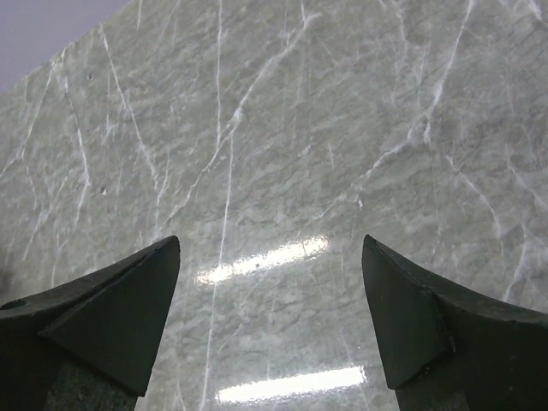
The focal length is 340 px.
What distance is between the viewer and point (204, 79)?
17.29 inches

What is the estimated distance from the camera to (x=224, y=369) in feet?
1.202

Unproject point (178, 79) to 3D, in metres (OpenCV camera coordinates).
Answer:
(-0.140, -0.170, 0.457)

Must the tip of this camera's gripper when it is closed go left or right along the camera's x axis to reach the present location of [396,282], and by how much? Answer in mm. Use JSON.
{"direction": "right", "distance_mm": 41}

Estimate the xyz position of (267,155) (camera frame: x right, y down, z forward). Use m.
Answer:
(-0.015, -0.055, 0.385)

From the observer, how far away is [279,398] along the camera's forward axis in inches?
13.32

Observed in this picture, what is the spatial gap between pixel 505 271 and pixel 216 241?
0.289 metres

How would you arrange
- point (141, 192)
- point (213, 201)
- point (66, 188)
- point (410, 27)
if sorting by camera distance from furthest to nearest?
point (66, 188)
point (141, 192)
point (213, 201)
point (410, 27)

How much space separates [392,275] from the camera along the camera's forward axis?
4.23 inches

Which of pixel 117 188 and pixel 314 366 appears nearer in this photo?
pixel 314 366

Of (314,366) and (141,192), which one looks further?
(141,192)

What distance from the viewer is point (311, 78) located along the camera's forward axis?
37.8 centimetres

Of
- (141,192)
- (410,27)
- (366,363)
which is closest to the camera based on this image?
(366,363)

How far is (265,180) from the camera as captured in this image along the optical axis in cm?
38.1

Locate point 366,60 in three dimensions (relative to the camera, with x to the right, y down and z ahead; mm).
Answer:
(91, -152, 355)

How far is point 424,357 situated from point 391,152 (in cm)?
27.3

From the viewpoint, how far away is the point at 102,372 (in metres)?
0.087

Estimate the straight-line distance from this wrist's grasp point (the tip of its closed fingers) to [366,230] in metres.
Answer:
0.201

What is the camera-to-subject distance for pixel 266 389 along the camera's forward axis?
1.132 ft

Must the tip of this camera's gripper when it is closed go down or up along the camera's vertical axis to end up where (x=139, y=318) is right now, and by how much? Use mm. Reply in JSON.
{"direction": "down", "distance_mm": 19}

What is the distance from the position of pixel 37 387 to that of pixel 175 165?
15.34 inches

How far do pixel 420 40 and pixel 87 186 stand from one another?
478mm

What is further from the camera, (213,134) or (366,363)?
(213,134)

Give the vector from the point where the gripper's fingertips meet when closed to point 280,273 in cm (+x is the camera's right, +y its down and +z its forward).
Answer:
(0.5, 5.6, 20.9)

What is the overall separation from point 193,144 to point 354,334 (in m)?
0.293

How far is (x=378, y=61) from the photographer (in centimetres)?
35.0

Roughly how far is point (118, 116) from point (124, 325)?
470mm
